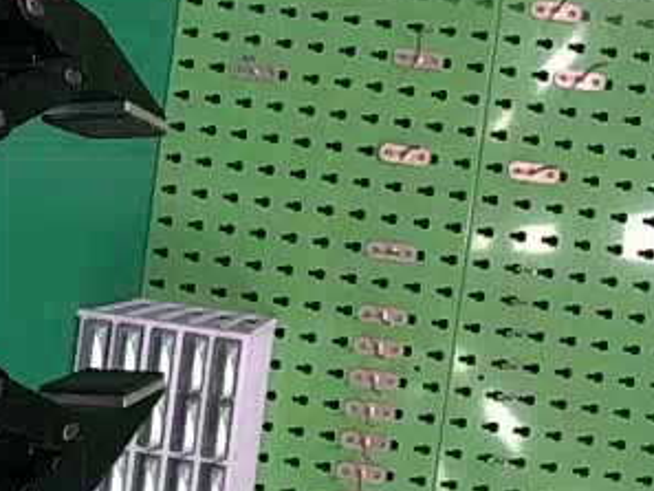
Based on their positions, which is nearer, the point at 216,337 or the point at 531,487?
the point at 216,337

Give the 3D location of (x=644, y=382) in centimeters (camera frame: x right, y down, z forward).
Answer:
(48.7, 21.0, 68.2)

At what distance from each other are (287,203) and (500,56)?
39.9 centimetres

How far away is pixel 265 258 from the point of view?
2.461ft

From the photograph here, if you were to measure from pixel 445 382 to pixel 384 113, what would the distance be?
1.395 feet

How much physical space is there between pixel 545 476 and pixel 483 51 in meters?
0.663

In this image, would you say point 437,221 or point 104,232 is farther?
point 437,221

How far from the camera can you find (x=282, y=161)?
2.452ft

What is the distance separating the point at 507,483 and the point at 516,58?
2.152ft

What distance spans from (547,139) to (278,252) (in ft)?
1.468

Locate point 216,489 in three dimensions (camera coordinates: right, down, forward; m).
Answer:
(-0.136, 0.306, 0.601)

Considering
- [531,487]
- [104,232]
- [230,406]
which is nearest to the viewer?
[230,406]

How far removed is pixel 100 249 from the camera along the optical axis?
0.652 m

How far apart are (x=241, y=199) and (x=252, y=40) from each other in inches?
10.16

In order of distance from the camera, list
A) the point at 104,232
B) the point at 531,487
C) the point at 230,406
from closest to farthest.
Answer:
the point at 230,406
the point at 104,232
the point at 531,487

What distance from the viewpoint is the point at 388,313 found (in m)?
0.728

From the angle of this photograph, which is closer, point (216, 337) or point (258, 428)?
point (216, 337)

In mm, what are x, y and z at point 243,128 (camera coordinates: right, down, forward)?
(-128, -181, 754)

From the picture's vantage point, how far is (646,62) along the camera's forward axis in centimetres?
68.2

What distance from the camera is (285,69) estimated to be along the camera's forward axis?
747 mm

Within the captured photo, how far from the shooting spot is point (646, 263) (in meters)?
0.681

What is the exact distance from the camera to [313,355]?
742 mm

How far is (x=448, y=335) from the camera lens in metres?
0.717
